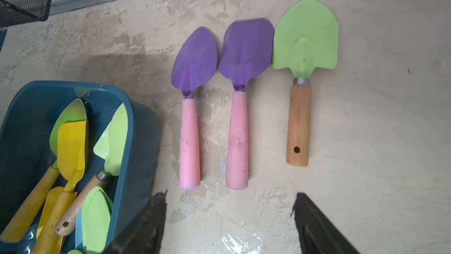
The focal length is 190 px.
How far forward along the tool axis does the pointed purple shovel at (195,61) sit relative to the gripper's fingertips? 18 centimetres
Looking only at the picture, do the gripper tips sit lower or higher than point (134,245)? higher
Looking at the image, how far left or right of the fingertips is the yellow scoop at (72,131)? left 26 centimetres
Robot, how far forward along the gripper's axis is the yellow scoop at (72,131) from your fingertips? 19 centimetres
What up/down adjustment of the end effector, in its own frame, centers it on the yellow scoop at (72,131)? down 9 centimetres
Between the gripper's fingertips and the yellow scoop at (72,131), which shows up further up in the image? the yellow scoop at (72,131)
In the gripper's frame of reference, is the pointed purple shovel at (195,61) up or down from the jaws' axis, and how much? up 2 centimetres
